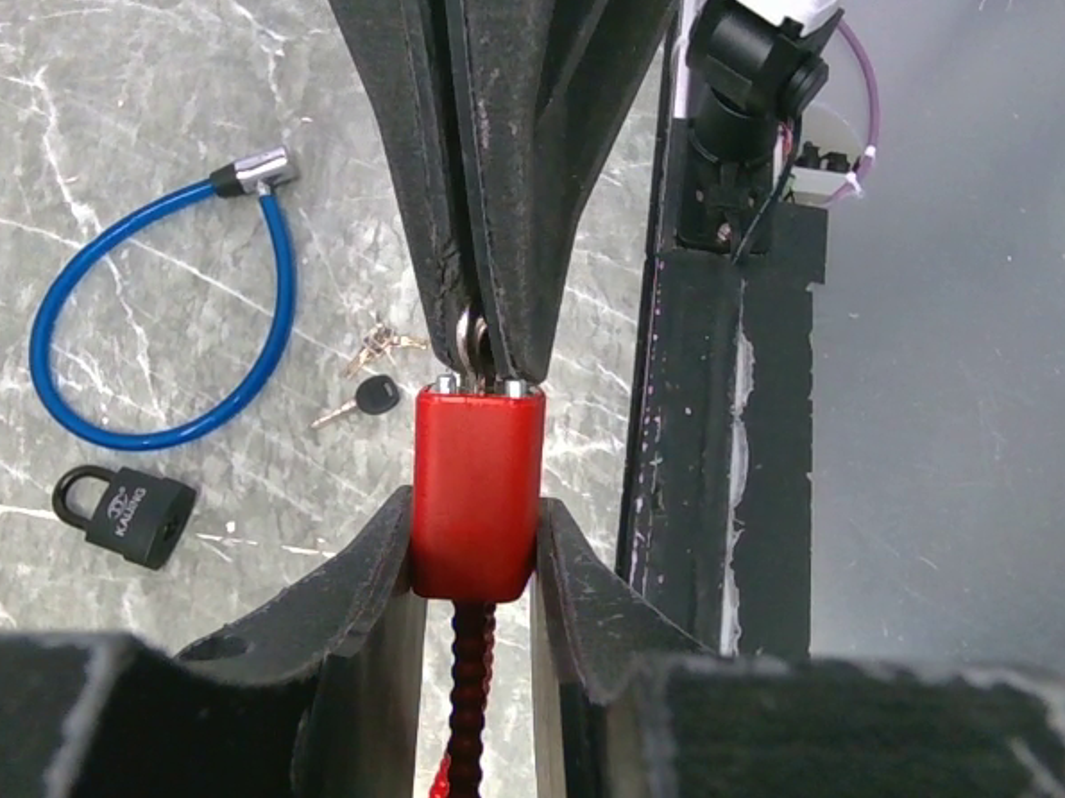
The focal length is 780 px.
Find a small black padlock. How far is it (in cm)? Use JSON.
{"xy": [144, 509], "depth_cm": 48.8}
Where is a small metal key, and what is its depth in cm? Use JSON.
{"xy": [376, 398], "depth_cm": 53.8}
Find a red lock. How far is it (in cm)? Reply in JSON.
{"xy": [480, 432], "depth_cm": 11.0}
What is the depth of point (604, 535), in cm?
51.3
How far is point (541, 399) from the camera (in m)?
0.114
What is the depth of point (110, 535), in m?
0.483
